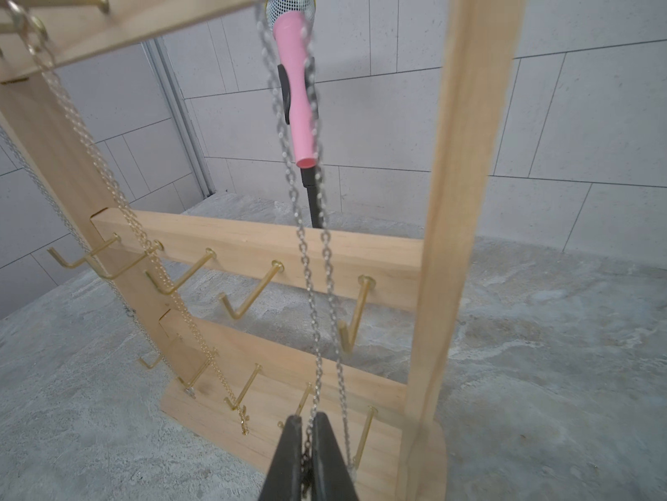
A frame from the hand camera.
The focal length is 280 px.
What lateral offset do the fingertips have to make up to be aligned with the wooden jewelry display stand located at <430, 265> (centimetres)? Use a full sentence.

Laterally, the wooden jewelry display stand located at <430, 265> lies away from the gripper tips by 3 cm to the right.

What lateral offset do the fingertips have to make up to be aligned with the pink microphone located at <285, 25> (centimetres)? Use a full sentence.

Laterally, the pink microphone located at <285, 25> lies away from the gripper tips by 2 cm to the left.

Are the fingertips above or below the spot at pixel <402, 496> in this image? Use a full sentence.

In the image, the fingertips are above the spot at pixel <402, 496>.

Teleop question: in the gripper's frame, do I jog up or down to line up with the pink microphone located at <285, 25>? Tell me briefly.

Go up.

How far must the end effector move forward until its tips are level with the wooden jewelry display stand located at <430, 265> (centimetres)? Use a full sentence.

The forward distance from the fingertips along the approach axis to the wooden jewelry display stand located at <430, 265> is 1 cm.

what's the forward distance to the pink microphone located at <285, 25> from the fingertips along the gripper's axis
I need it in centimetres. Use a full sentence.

The axial distance from the jaws to the pink microphone located at <285, 25> is 27 cm.

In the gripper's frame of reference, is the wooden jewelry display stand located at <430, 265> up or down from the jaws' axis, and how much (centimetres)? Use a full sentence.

The end-effector-frame vertical offset from the gripper line to the wooden jewelry display stand located at <430, 265> comes out to 5 cm up.

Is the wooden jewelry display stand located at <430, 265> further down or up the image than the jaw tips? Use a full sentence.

The wooden jewelry display stand located at <430, 265> is further up in the image.

